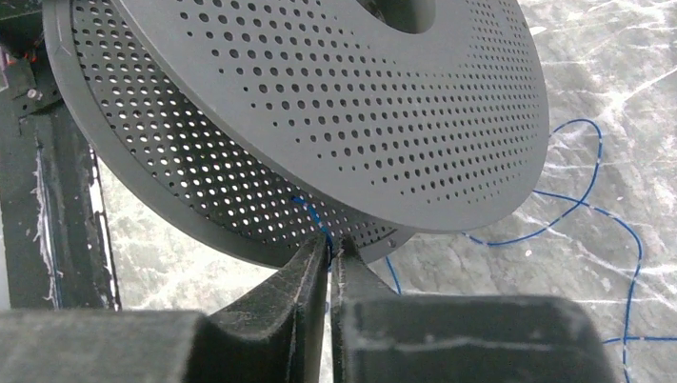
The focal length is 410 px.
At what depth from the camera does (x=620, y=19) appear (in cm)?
31.6

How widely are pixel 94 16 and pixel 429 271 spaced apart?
262mm

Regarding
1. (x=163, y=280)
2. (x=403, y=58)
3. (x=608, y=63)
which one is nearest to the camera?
(x=403, y=58)

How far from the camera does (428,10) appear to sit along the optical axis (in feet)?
0.534

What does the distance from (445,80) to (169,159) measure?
0.102m

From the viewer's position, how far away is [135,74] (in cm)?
14.8

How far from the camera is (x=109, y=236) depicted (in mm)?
400

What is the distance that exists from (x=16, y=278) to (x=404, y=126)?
0.459 meters

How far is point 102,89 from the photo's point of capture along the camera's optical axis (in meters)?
0.141

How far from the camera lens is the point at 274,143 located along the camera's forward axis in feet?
0.313

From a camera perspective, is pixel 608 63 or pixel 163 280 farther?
pixel 163 280

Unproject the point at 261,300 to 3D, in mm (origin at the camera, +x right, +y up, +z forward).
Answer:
(-16, -22, 85)

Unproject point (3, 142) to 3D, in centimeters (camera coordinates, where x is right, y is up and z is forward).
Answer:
(-36.6, 5.4, 45.5)

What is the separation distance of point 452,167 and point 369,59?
4.3 cm

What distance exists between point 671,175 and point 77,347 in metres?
0.363

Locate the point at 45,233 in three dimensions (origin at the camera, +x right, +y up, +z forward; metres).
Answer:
(-0.293, -0.042, 0.415)

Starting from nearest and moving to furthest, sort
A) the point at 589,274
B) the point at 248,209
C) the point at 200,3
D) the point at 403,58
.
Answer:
the point at 200,3 → the point at 403,58 → the point at 248,209 → the point at 589,274

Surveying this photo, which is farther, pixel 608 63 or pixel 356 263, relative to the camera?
pixel 608 63

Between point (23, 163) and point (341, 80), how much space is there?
1.537ft

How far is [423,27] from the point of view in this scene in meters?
0.160

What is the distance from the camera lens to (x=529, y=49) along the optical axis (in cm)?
19.8

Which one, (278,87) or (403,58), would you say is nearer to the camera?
(278,87)

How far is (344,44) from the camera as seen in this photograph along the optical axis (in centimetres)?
12.0
